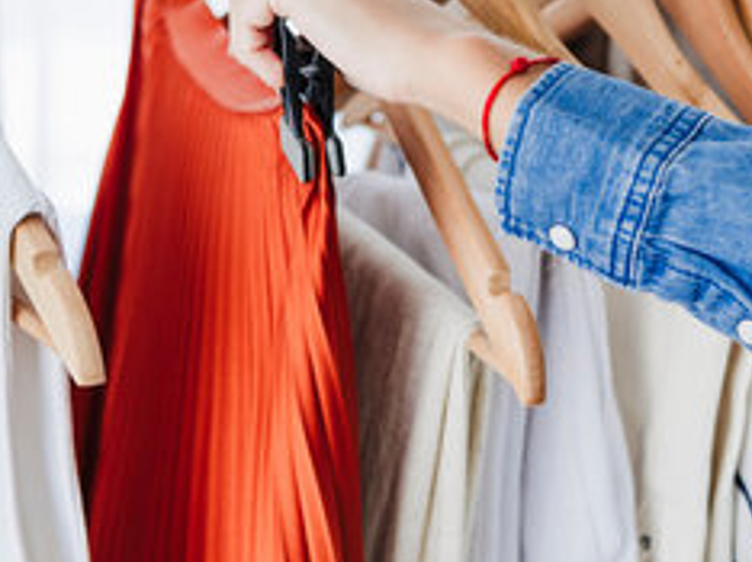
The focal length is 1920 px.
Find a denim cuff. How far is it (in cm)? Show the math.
Location: (589, 165)
Edges: (554, 252), (625, 85)
Size in the image = √((625 - 554)² + (252 - 85)²) = 181 px
Physical size ≈ 7.3 cm
Distance = focal length × physical size / size in the image = 1920 × 7.3 / 181 = 77.4 cm
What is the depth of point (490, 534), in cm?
96.2
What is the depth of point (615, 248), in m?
0.774
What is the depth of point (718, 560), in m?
0.976
